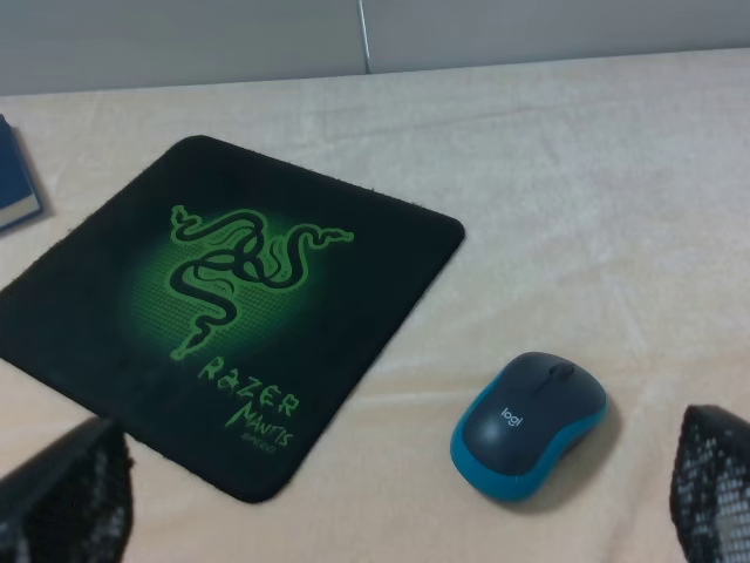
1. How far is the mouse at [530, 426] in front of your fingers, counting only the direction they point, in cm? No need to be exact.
Around 21 centimeters forward.
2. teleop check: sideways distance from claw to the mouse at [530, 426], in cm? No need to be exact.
Probably 8 centimeters to the right.
